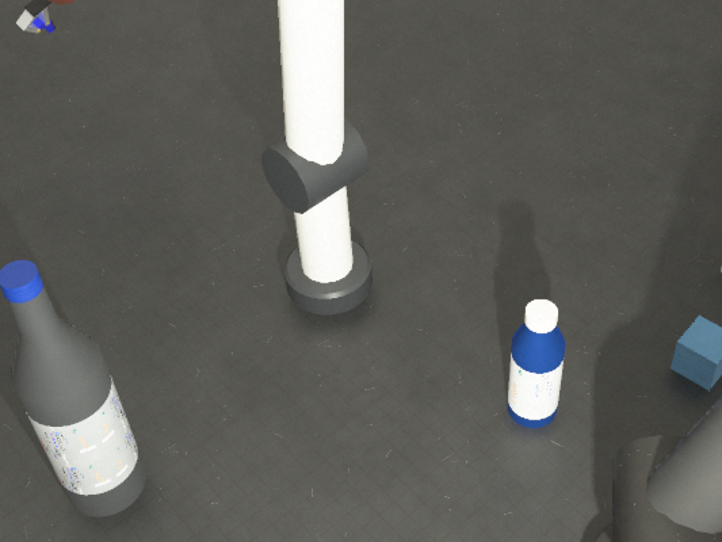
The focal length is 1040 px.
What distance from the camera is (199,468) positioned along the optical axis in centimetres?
104.7

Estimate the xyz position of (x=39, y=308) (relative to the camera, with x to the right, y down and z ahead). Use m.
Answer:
(-0.252, 0.029, 0.838)

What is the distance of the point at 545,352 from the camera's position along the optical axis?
38.24 inches

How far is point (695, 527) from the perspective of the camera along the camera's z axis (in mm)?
776

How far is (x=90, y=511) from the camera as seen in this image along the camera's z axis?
101.2 centimetres

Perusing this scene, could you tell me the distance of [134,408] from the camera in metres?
1.101

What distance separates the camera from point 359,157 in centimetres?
105.2

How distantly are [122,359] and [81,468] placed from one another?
8.16 inches

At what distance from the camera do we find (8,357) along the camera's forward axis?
3.800 feet

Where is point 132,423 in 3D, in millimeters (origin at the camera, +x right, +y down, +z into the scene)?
(-234, 156, 1089)

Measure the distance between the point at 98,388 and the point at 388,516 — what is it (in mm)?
297

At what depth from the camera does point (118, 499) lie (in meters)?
1.006

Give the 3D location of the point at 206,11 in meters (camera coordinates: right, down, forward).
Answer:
(-0.236, -0.398, 1.599)

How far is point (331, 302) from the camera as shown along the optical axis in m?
1.152

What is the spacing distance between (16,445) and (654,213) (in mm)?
764
